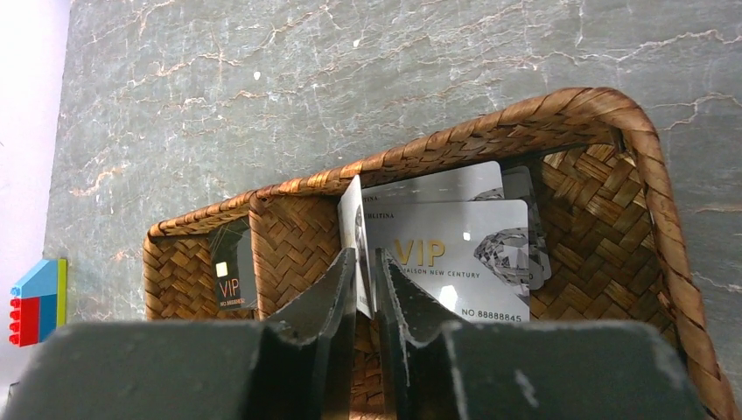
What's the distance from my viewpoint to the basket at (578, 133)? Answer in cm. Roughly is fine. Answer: 14 centimetres.
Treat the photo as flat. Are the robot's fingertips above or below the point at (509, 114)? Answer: Below.
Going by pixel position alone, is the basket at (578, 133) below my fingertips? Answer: No.
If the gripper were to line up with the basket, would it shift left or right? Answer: Right.
